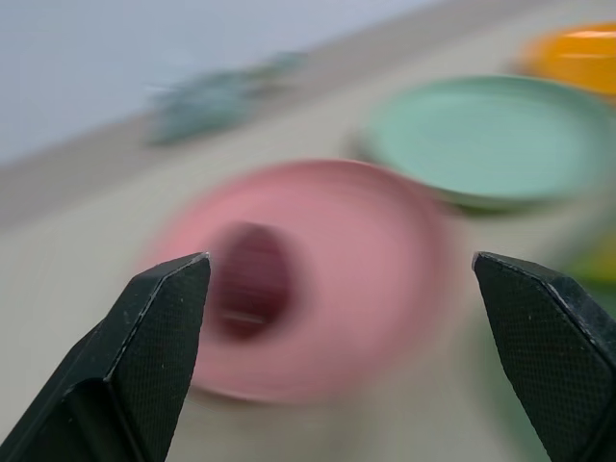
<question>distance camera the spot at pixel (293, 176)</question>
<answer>roughly 0.316 meters</answer>
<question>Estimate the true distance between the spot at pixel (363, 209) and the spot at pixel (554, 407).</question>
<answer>roughly 0.215 meters</answer>
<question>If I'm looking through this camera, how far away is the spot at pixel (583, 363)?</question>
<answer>roughly 0.062 meters</answer>
